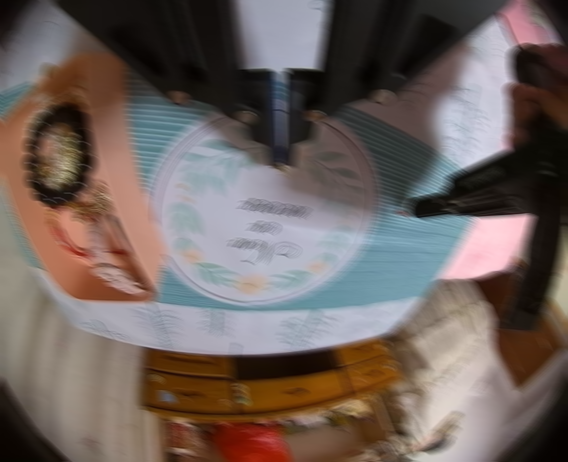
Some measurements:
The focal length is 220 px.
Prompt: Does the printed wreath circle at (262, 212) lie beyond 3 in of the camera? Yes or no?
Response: Yes.

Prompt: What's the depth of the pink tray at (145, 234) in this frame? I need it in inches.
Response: 5.3

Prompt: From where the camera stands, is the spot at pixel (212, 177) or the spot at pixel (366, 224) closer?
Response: spot at pixel (212, 177)

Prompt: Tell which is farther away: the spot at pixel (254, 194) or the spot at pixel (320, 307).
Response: spot at pixel (320, 307)

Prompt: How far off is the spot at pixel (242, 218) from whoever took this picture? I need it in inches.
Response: 6.7

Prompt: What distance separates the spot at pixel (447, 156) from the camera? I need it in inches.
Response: 7.1

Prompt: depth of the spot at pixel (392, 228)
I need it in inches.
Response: 8.5

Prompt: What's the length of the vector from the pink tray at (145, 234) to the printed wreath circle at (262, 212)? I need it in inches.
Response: 3.6

